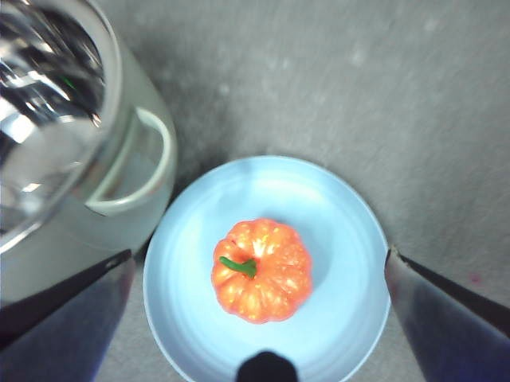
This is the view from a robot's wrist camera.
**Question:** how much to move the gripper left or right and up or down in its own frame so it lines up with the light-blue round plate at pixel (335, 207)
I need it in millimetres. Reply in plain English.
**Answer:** The alignment correction needed for the light-blue round plate at pixel (335, 207) in the end effector's frame is 67 mm right and 59 mm down.

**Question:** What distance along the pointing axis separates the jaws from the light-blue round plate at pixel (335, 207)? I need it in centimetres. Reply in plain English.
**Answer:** Depth-wise, along the approach, the light-blue round plate at pixel (335, 207) lies in front of the fingers by 18.0 cm.

